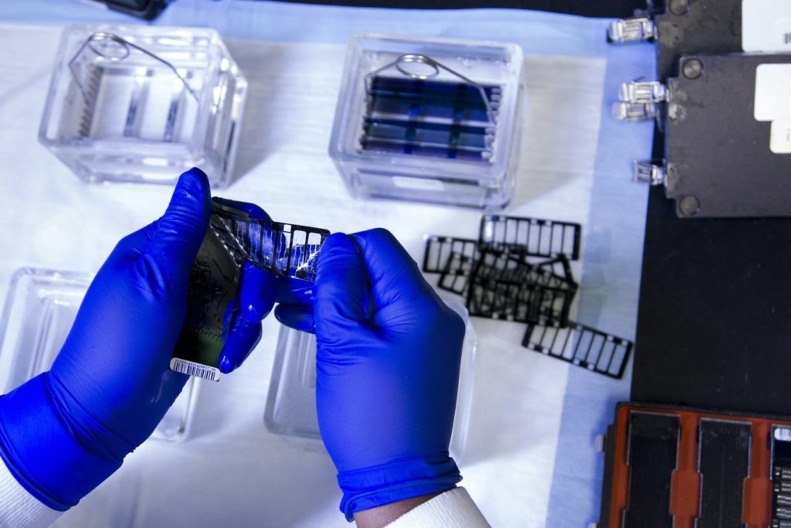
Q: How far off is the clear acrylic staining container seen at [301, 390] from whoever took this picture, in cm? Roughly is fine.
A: around 73cm
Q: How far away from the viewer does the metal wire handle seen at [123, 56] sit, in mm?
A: around 798mm
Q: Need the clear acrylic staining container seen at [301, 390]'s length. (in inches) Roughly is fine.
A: around 5in
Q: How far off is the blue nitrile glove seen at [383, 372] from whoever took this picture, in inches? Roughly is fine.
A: around 25in
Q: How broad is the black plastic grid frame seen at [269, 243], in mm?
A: around 28mm
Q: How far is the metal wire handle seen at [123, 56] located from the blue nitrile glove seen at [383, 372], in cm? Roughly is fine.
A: around 32cm
